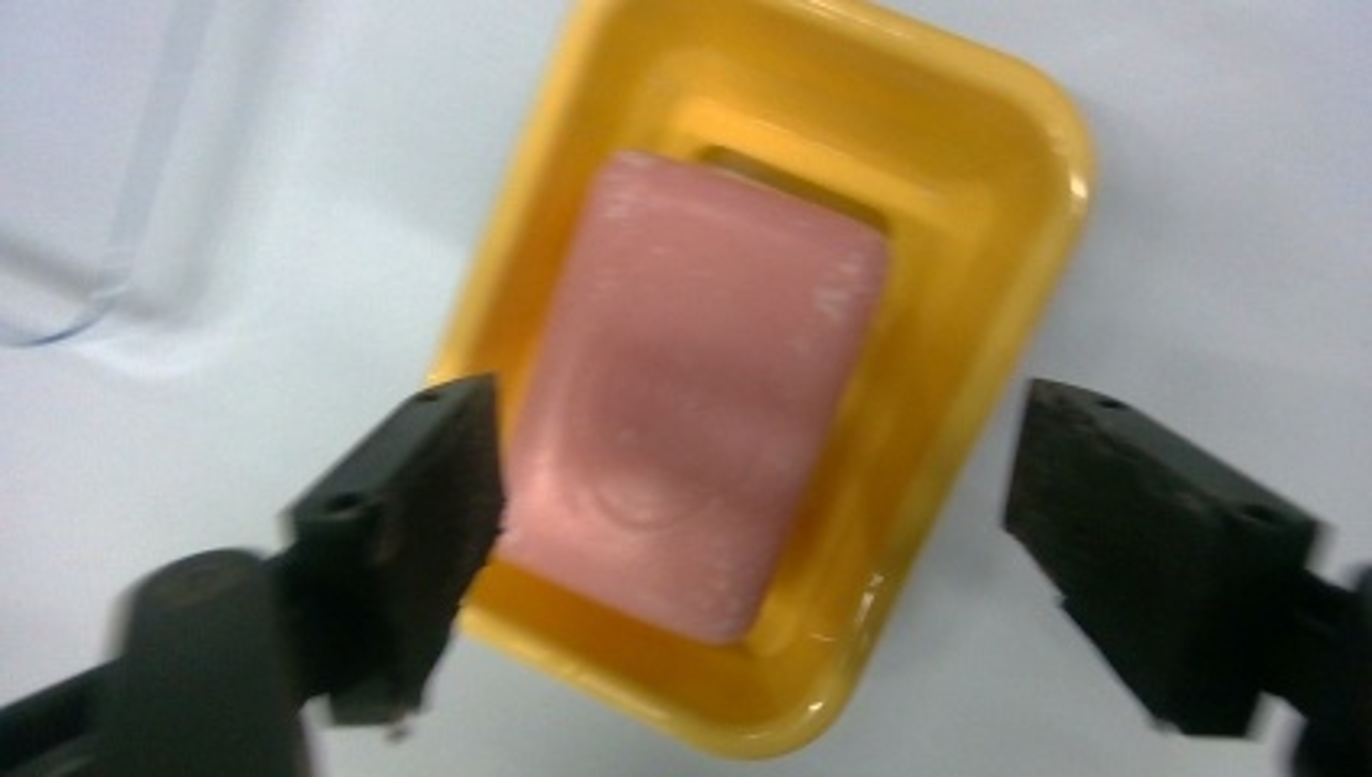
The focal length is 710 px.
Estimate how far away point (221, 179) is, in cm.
17.1
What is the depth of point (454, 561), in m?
0.082
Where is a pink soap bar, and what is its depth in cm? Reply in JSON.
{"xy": [723, 276], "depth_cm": 11.5}
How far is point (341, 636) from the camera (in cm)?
6.7
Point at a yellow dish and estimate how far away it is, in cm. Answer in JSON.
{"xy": [813, 92], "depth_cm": 13.0}
